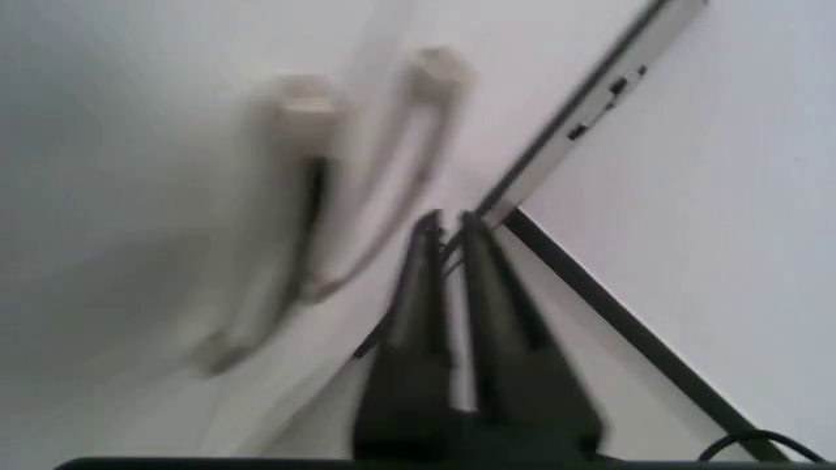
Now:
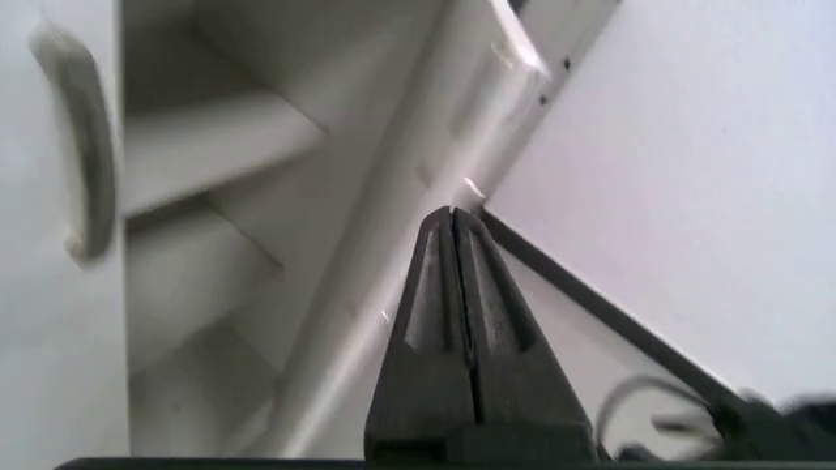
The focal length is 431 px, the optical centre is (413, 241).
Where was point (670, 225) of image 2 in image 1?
[718, 249]
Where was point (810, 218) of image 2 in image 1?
out of view
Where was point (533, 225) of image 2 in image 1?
[568, 232]
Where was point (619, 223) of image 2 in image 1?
[662, 241]
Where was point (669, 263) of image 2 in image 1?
[709, 288]
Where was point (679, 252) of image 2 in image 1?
[722, 279]
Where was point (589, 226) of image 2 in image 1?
[629, 240]
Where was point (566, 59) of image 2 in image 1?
[639, 59]
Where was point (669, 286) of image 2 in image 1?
[704, 312]
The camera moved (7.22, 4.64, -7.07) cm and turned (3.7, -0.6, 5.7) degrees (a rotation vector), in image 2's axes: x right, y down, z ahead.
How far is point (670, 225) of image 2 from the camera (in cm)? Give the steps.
In image 1: (718, 249)
Lens distortion: small
Without the rotation = (718, 249) rotated by (-3.7, 0.6, -5.7) degrees = (726, 246)
Disparity in x = 726 - 670 = 56 px
Pixels from centre = 726 - 413 = 313 px
Depth = (focal length * move right - pixels from centre * move ahead) / disparity = (431 * 7.22 - 313 * (-7.07)) / 56 = (3111.82 - (-2212.91)) / 56 = 5324.73 / 56 = 95.1 cm
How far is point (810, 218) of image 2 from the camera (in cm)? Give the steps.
In image 1: out of view, so can't triangulate
Depth by eye: about 83.5 cm
